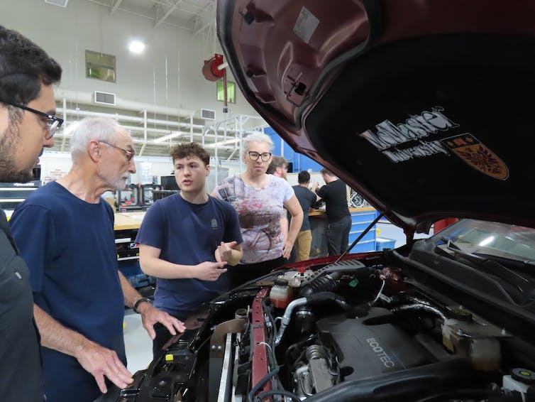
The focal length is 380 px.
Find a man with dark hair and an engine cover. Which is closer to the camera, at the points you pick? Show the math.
Man with dark hair: pixel (189, 241), depth: about 151.2 cm
Engine cover: pixel (370, 344), depth: about 96.3 cm
Depths: 96.3 < 151.2
Closer to the camera: engine cover
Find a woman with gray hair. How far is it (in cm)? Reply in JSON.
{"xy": [260, 211], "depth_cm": 189.3}
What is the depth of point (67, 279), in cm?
112.5
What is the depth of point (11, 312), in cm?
80.9
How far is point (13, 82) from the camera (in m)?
0.808
